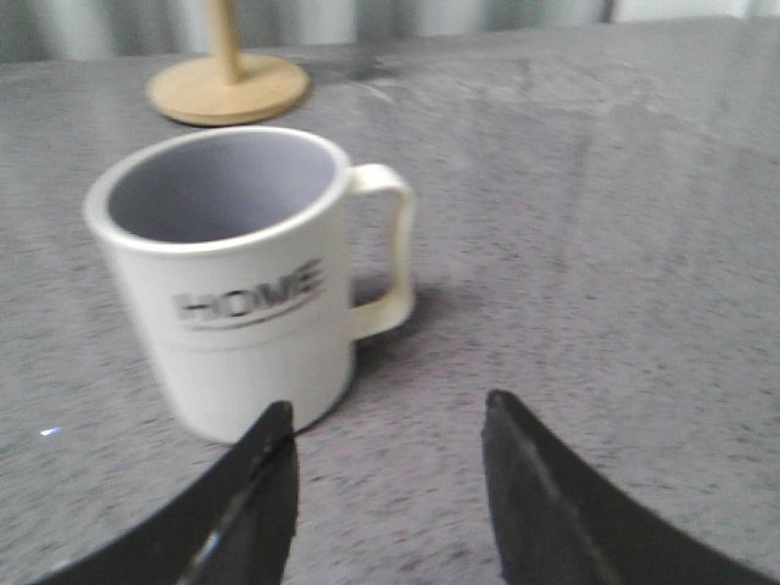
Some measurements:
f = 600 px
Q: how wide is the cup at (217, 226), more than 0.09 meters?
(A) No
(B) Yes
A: B
